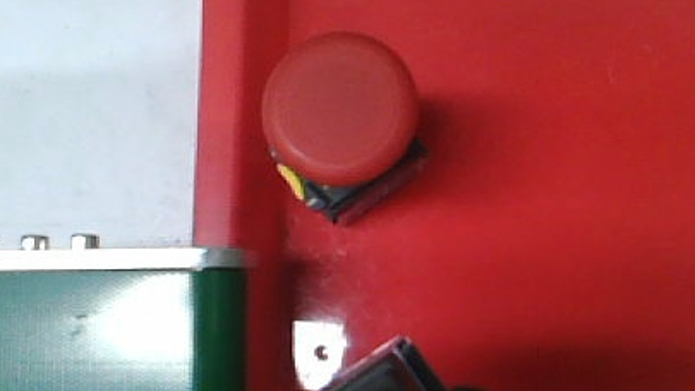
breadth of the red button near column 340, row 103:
3.8 cm
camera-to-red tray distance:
26.5 cm
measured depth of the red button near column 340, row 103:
20.5 cm
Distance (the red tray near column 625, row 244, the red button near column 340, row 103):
11.5 cm
